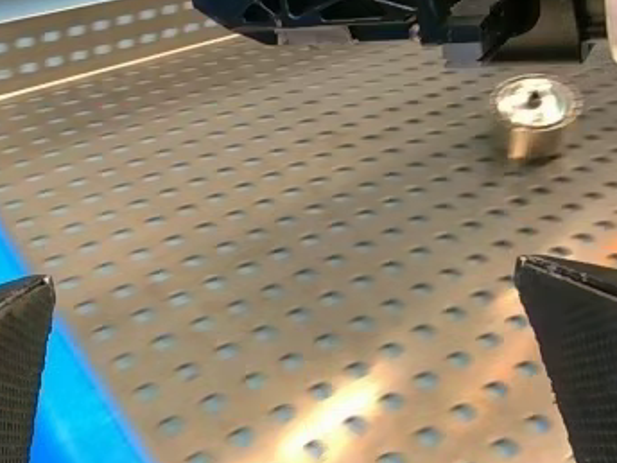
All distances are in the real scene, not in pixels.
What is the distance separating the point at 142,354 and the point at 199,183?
10.4cm

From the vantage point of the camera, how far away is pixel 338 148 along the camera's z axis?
1.146ft

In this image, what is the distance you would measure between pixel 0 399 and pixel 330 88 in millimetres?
337

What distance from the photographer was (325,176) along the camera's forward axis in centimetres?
32.8

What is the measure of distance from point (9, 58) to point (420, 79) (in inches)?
9.10

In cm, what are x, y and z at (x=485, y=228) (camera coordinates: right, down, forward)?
(7.3, -0.1, 30.7)

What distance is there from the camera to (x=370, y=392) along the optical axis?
23.3 centimetres

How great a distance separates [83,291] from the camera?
256 mm

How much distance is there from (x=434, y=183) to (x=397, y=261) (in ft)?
0.204

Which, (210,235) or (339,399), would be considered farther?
(210,235)

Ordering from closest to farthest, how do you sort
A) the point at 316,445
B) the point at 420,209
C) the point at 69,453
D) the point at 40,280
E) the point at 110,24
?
the point at 40,280 < the point at 69,453 < the point at 316,445 < the point at 420,209 < the point at 110,24

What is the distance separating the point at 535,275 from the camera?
0.351ft

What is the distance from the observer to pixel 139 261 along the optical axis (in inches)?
10.68

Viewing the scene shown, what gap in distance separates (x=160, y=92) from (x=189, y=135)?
0.051 m

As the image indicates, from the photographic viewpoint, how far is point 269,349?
0.244 m

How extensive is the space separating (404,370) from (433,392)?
1.1 centimetres

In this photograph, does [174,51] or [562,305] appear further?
[174,51]

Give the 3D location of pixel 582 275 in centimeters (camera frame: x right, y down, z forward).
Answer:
(3.5, 0.6, 9.6)

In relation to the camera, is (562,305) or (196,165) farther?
(196,165)

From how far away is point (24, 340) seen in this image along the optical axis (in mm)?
90

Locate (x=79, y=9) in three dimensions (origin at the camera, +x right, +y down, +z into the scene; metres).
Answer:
(-0.127, -0.123, 0.374)

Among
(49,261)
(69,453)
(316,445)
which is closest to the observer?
(69,453)

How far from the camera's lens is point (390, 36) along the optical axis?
18.4 cm
